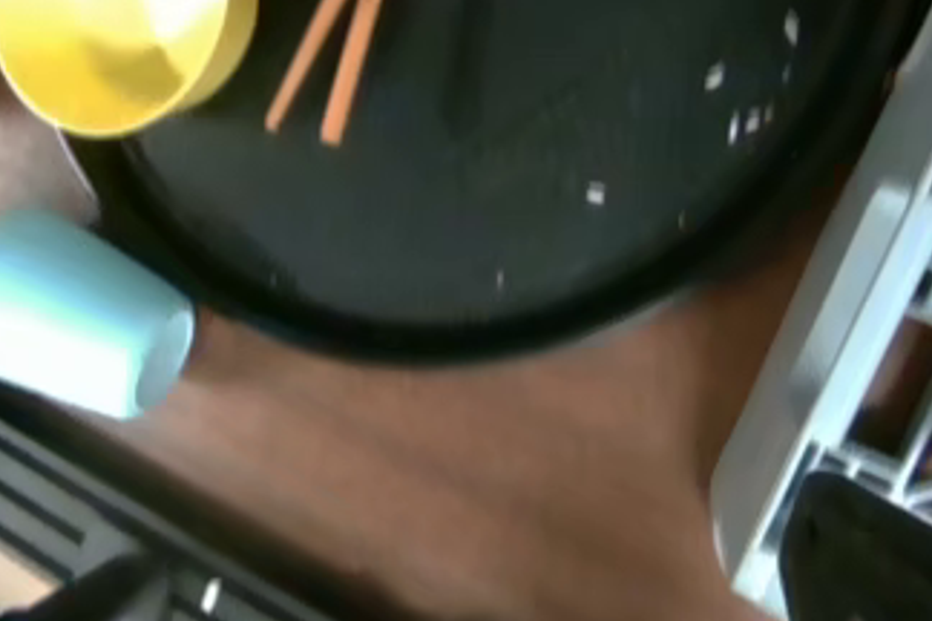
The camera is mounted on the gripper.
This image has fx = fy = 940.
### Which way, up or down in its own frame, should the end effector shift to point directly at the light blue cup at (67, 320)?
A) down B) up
A) down

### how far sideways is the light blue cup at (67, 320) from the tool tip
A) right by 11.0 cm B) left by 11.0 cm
B) left by 11.0 cm

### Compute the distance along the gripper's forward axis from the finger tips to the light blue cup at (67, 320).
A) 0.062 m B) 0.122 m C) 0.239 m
C) 0.239 m

